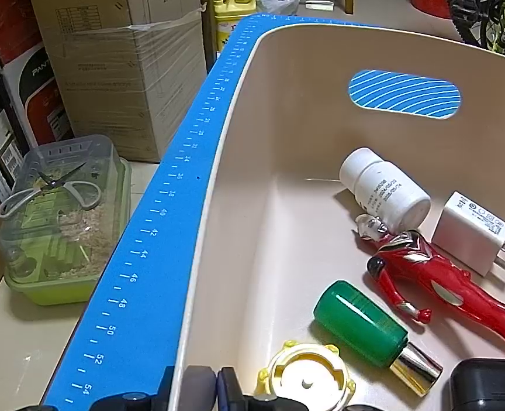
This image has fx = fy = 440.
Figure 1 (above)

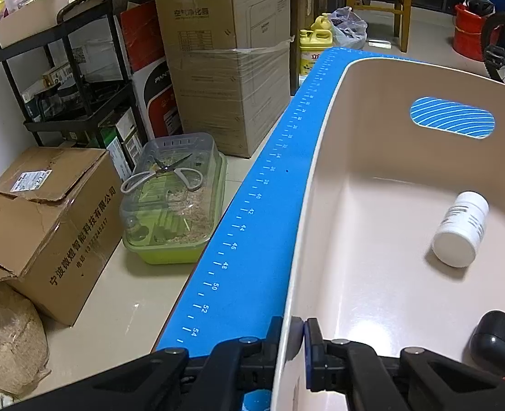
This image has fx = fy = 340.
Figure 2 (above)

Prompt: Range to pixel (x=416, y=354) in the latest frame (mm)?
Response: ~79 mm

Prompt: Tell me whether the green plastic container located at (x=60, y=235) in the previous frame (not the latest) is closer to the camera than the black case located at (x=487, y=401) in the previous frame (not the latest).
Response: no

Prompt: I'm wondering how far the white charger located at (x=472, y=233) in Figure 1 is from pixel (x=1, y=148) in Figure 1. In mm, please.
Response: ~955 mm

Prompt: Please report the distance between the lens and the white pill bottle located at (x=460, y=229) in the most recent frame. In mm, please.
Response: ~217 mm

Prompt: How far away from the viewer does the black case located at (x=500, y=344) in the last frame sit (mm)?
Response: ~166 mm

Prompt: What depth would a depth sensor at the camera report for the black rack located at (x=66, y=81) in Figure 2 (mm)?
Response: ~833 mm

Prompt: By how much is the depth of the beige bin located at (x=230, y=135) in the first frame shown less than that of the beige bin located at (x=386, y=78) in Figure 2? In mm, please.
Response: 80 mm

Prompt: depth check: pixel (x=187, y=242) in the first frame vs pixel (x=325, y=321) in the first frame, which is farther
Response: pixel (x=187, y=242) in the first frame

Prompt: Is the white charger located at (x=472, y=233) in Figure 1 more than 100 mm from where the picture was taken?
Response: yes

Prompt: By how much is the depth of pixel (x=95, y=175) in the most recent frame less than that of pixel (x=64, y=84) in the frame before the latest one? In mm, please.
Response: 175 mm

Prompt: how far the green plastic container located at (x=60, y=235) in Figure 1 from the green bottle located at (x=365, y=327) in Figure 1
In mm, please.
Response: ~649 mm

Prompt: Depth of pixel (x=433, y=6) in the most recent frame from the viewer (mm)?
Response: ~2351 mm

